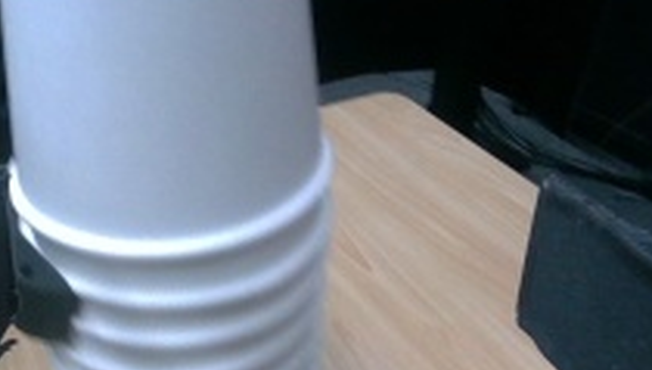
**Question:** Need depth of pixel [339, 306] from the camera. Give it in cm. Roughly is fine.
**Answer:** Approx. 50 cm.

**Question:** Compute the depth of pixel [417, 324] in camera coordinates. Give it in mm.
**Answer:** Approx. 490 mm.

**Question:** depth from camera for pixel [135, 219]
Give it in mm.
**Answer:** Approx. 146 mm.

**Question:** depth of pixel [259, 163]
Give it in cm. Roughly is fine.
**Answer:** Approx. 15 cm.

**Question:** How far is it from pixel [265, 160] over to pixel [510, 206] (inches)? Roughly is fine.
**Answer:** Approx. 19 in.

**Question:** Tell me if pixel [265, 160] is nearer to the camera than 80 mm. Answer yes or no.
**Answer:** No.

